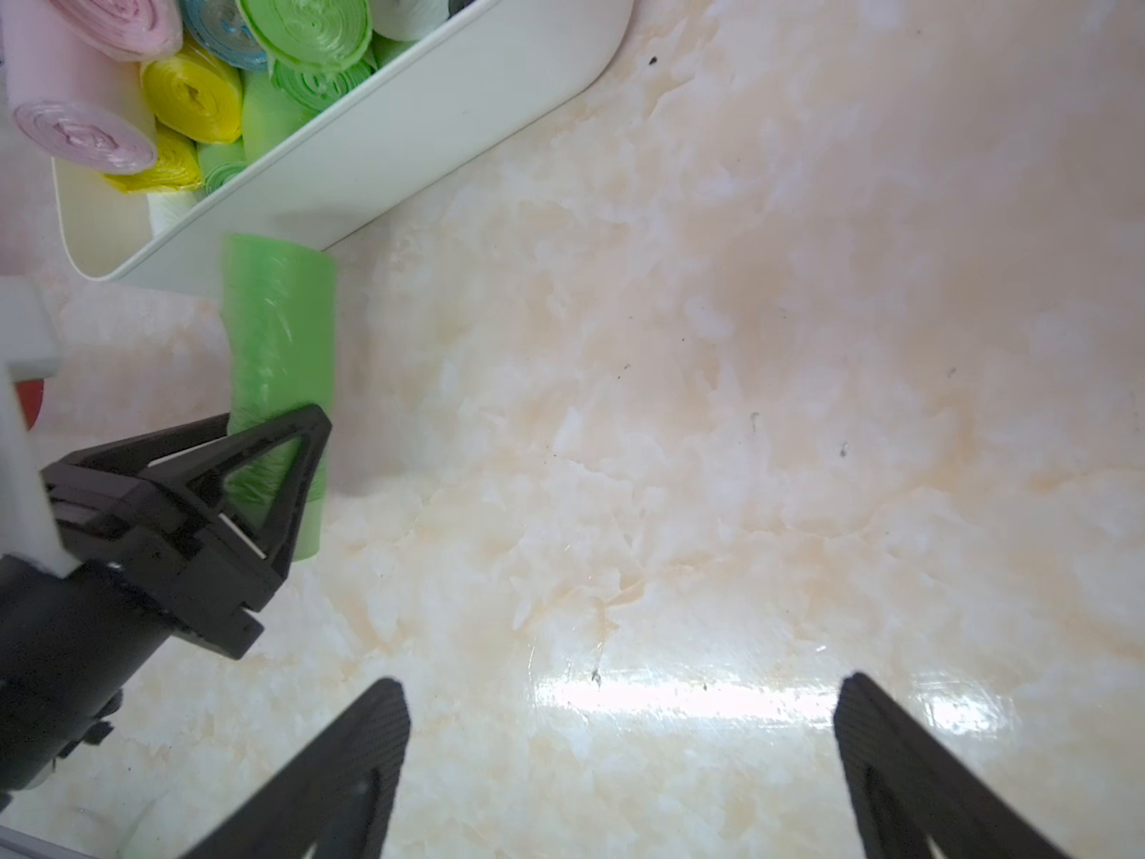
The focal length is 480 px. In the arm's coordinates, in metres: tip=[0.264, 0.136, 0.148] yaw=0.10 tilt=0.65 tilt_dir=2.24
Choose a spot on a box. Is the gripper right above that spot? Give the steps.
Box: pixel (393, 150)
Going straight down, the gripper lands at: (727, 569)
Gap right in the image ≈ -0.148 m
Gap up in the image ≈ 0.187 m
Image right, in the arm's axes = (cos(yaw), sin(yaw)) = (cos(0.10), sin(0.10)) = (0.995, 0.100)
Image up, in the arm's axes = (-sin(yaw), cos(yaw)) = (-0.100, 0.995)
Move = gap right × image right + gap up × image up = -0.148 × (0.995, 0.100) + 0.187 × (-0.100, 0.995) = (-0.166, 0.171) m
Target = tip + move = (0.264, 0.136) + (-0.166, 0.171) = (0.098, 0.307) m
Length of the move = √((-0.166)² + 0.171²) = 0.238 m
Lined up (within 0.02 m)? 0.238 ≥ 0.02, so no
